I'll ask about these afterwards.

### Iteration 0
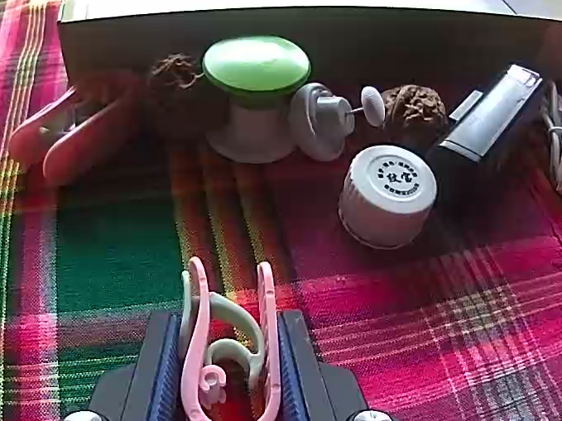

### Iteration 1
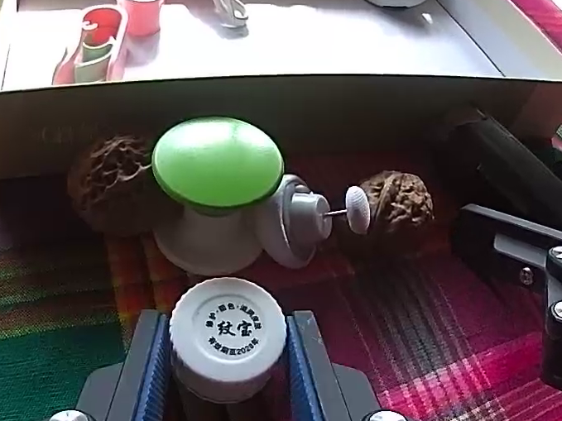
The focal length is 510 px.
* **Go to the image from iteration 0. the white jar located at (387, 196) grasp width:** 2.6 centimeters
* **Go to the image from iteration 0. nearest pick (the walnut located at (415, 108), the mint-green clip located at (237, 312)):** The mint-green clip
